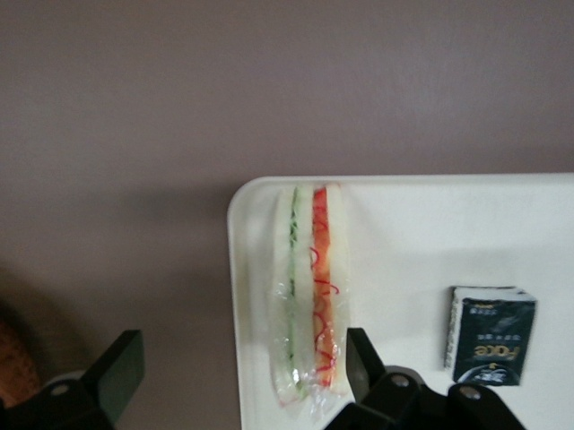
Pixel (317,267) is 0.050 m above the table.
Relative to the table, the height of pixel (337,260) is 0.044 m.
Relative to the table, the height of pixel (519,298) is 0.026 m.
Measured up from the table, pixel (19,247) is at 0.000 m.
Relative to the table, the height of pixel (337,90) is 0.000 m.
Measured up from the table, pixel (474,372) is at 0.033 m.
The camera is 0.279 m above the table.
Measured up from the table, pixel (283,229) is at 0.030 m.
